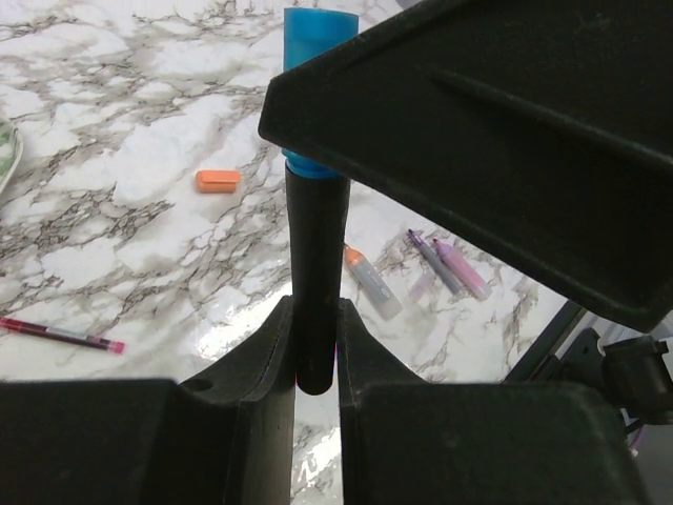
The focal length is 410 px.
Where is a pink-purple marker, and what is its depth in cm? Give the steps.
Position in the image: (449, 255)
Edge pixels: (435, 239), (488, 297)
Size in the image = √((488 - 435)² + (297 - 239)²) = 79 px
Actual size ≈ 10.2 cm
Depth = focal length · actual size / size in the image = 410 · 10.2 / 79 = 52.9 cm
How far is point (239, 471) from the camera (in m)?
0.062
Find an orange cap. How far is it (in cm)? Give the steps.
Position in the image: (211, 181)
Edge pixels: (196, 181), (240, 181)
Size in the image = 240 - 196 = 44 px
Actual size ≈ 4.5 cm
Depth = focal length · actual size / size in the image = 410 · 4.5 / 44 = 41.9 cm
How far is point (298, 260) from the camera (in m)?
0.109
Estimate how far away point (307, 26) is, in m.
0.084
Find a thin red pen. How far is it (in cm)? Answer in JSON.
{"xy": [89, 341], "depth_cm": 33.9}
